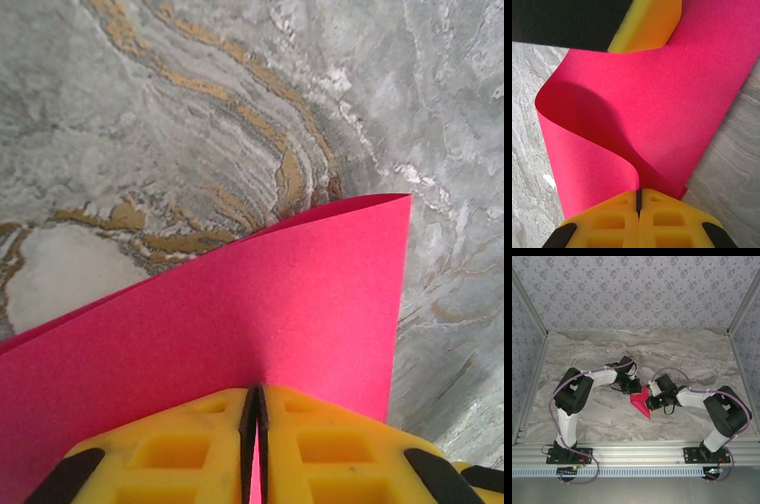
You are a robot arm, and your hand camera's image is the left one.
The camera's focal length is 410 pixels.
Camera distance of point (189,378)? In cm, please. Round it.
8 centimetres.
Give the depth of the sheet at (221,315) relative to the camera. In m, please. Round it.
0.08 metres.
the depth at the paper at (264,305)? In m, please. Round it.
0.08 metres.
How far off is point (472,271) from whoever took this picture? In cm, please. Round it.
13 centimetres.
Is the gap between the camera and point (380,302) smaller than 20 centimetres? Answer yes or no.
Yes.
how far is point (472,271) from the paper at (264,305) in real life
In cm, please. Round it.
9 centimetres.
